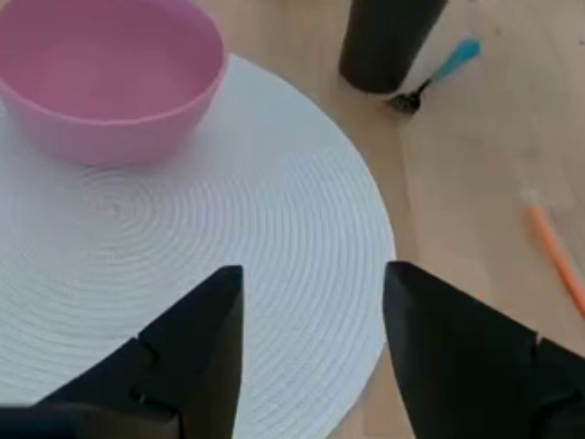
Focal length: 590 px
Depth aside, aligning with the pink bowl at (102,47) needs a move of 0.121m to the left and 0.000m up.
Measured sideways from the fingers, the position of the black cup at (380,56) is 0.090m to the right.
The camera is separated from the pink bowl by 0.422m.
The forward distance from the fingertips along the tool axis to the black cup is 0.377m.
